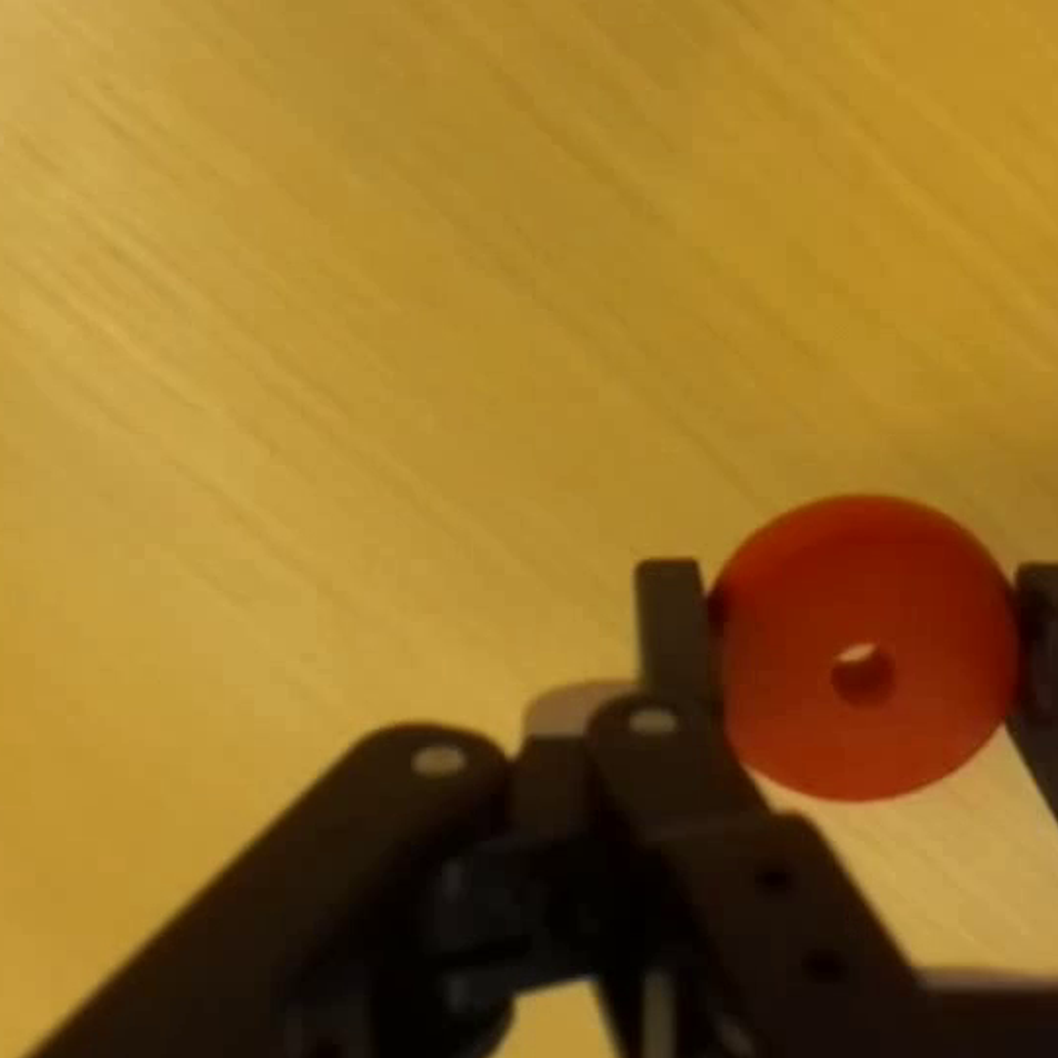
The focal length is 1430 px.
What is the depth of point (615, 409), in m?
0.264
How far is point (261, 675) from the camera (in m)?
0.305
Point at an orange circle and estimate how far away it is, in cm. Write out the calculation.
Position in the image: (861, 556)
Opposite edges: (846, 495), (888, 799)
Span in the image = sqrt((888 - 846)^2 + (799 - 495)^2) = 307 px
Real span ≈ 3.7 cm
Depth = focal length * real span / span in the image = 1430 * 3.7 / 307 = 17.2 cm
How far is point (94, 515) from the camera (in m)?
0.295
